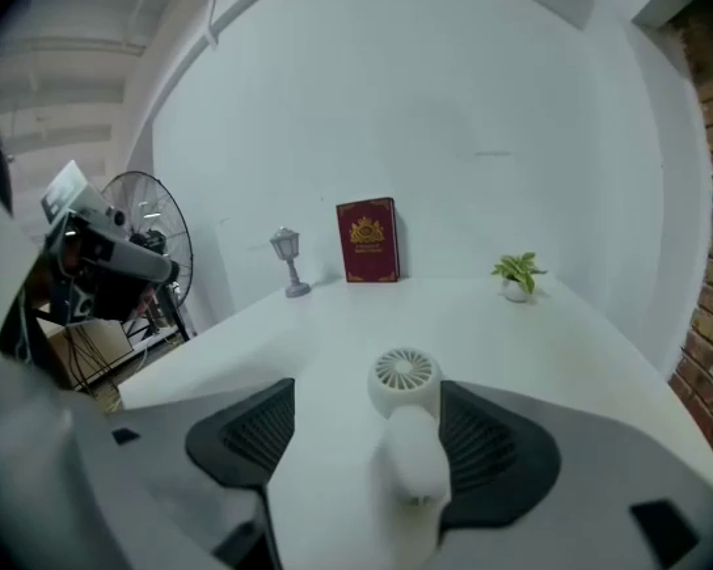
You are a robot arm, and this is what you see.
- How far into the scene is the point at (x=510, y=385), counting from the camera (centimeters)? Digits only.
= 17.1
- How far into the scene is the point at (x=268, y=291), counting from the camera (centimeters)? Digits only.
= 81.3
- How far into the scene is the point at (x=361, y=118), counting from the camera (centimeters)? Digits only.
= 43.7
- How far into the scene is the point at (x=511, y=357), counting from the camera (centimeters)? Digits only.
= 20.7
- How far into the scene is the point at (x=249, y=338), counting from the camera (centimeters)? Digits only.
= 35.8
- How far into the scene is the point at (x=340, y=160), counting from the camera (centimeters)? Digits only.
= 50.5
